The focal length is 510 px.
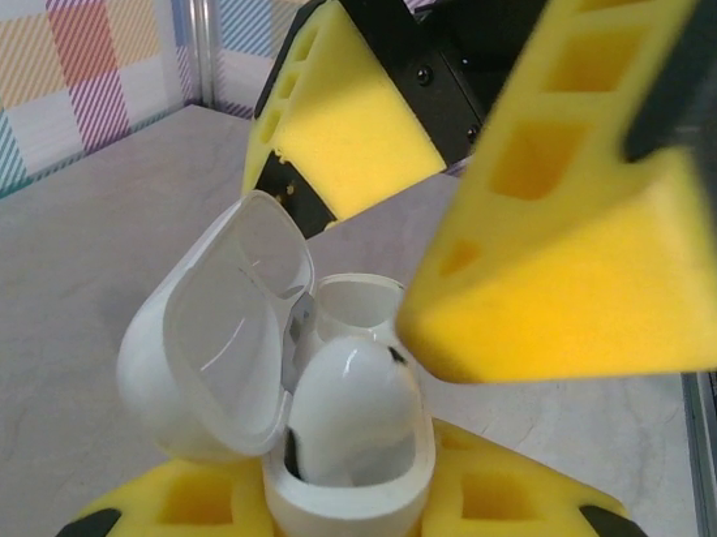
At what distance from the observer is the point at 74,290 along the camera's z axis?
45.7 cm

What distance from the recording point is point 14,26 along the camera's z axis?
0.539 metres

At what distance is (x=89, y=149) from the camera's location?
0.682 metres

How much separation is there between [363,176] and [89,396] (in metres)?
0.328

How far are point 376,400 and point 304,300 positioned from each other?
3.6cm

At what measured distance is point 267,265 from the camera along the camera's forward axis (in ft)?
0.277

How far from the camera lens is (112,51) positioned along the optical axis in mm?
671

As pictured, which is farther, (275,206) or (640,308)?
(275,206)

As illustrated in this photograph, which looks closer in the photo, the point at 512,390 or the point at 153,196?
the point at 512,390

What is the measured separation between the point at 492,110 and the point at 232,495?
0.128 metres

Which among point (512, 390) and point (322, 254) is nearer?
point (512, 390)

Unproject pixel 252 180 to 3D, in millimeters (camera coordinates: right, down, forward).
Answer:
(-27, -22, 130)

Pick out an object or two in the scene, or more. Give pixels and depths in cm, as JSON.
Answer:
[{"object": "white case", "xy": [343, 498], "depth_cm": 5.4}]

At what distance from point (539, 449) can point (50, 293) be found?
42.9 cm

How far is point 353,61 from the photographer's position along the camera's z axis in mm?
130

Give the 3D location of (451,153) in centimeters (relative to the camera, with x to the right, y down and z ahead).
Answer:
(2.8, -3.4, 15.3)

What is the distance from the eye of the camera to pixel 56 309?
17.15 inches

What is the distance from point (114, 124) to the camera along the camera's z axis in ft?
2.329
